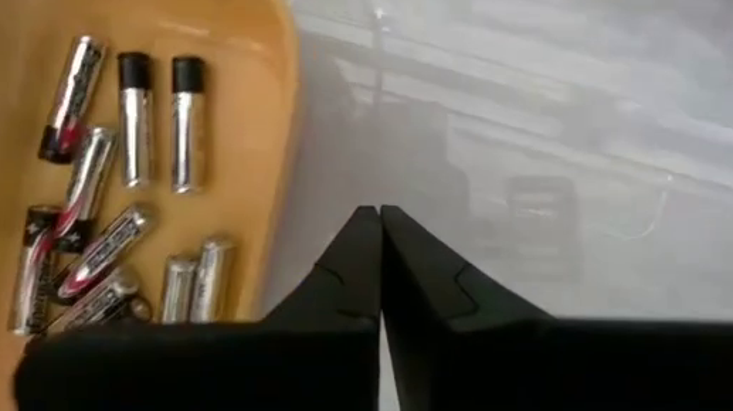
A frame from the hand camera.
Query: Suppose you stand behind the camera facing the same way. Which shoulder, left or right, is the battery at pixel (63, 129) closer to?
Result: left
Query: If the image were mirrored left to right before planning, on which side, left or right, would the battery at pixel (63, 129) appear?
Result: right
